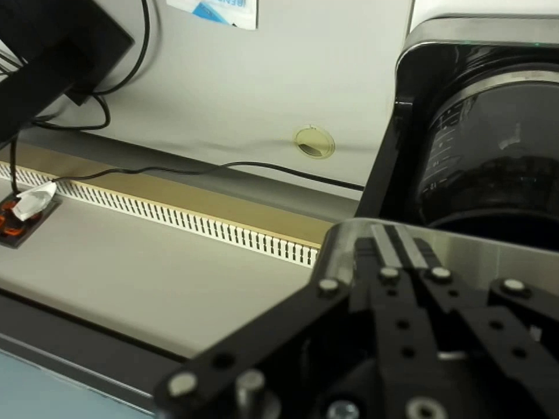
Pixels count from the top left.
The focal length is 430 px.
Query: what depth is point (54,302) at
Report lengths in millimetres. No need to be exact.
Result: About 713 millimeters.
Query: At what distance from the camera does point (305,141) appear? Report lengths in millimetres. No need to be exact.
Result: About 721 millimeters.
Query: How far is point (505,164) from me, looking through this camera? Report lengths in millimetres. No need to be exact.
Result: About 247 millimeters.
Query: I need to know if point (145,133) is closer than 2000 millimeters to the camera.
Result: Yep.
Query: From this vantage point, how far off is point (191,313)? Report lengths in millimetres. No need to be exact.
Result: About 696 millimeters.
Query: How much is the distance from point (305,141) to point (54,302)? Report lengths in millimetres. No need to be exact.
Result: About 483 millimeters.
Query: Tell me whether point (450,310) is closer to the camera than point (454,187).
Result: Yep.
